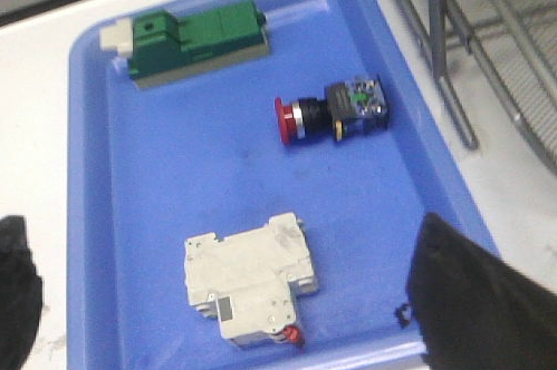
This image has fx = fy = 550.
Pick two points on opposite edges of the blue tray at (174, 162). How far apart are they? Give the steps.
True span ≈ 25.7 cm
Edge pixels: (68, 228), (441, 138)
Apparent span = √((441 - 68)² + (228 - 138)²) = 384 px
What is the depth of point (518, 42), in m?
0.266
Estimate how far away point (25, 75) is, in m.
0.515
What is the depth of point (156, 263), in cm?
38.0
